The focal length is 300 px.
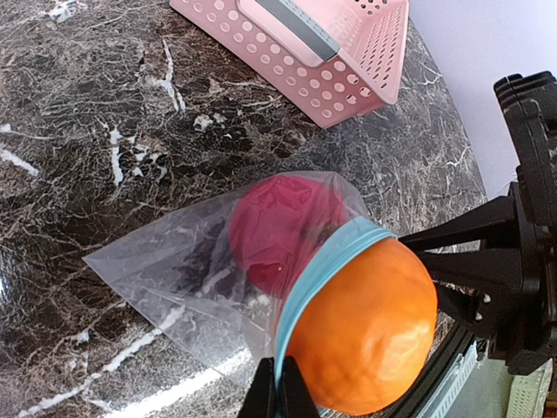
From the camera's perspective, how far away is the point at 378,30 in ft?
1.10

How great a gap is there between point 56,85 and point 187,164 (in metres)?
0.11

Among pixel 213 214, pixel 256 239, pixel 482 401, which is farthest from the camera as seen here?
pixel 482 401

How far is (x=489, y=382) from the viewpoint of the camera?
432mm

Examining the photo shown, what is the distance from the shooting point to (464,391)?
360 millimetres

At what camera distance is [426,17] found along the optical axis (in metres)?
0.56

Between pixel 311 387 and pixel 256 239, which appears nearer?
pixel 311 387

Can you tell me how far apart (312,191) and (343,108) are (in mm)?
111

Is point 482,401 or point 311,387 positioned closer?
point 311,387

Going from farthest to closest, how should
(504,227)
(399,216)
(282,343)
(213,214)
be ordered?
1. (399,216)
2. (213,214)
3. (504,227)
4. (282,343)

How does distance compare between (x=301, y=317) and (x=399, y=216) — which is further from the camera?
(x=399, y=216)

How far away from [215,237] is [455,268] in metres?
0.15

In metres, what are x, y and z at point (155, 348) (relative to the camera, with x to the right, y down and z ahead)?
(-0.072, 0.086, 0.162)

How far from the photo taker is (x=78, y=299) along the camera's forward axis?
0.472ft

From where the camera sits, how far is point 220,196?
0.21m

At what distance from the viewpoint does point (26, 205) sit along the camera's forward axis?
0.14 meters

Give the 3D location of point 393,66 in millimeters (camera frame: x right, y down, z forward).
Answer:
(117, -136, 245)

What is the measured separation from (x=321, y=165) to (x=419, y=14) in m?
0.62

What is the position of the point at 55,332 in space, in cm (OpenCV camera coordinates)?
(-12.5, 7.1, 13.1)

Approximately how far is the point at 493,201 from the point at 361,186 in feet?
0.55

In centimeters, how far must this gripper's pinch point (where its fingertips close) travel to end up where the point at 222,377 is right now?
11.2

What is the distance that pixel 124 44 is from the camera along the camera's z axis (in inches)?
7.37

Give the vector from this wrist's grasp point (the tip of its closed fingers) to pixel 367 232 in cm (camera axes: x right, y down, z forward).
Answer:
(3.2, -4.6, 1.0)

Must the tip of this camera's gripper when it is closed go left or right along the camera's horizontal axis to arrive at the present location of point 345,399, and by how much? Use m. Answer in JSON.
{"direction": "right", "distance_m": 0.023}

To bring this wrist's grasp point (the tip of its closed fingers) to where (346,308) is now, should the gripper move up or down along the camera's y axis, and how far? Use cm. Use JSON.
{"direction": "up", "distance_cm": 2.3}

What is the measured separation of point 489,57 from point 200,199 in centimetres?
70.5

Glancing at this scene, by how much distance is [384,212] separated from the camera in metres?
0.31
